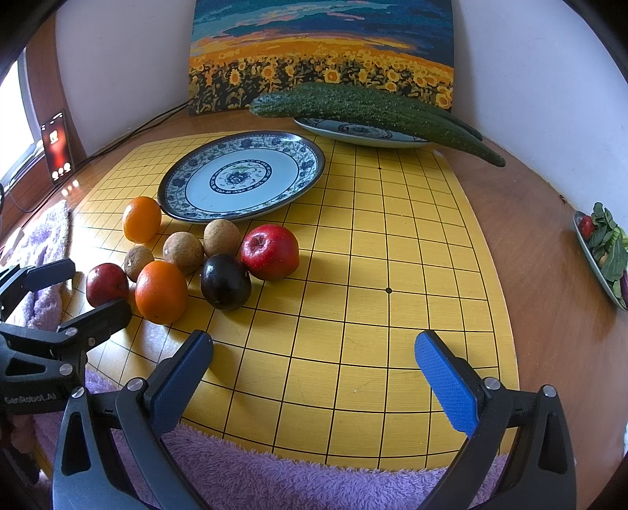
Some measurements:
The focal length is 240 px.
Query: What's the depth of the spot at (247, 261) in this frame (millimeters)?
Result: 120 millimeters
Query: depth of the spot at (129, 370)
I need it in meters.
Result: 0.098 meters
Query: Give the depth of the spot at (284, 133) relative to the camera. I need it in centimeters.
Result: 22.8 centimeters
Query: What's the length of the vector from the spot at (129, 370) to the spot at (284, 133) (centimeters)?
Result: 24.8 centimeters
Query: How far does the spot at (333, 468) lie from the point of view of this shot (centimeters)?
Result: 7.4 centimeters
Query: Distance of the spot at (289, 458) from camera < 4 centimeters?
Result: No
